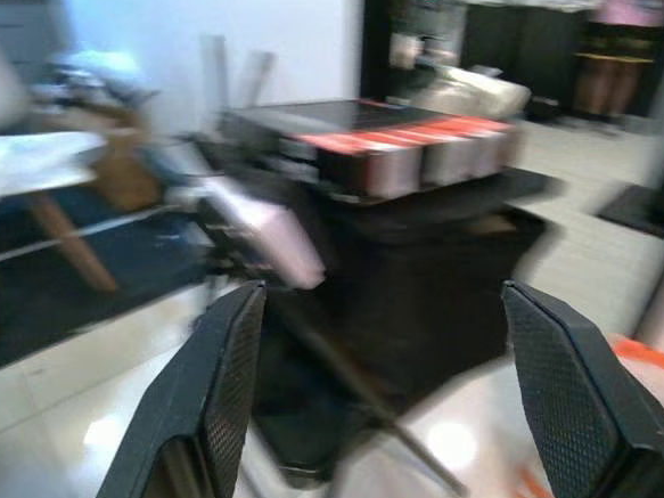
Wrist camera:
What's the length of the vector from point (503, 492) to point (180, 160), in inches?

approximately 33.1 in

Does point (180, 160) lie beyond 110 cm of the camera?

no

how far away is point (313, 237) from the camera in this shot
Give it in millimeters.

approximately 499 mm

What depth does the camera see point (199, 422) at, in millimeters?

approximately 68 mm

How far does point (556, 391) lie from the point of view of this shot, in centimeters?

approximately 8.1 cm

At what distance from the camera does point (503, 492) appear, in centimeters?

approximately 89.3 cm

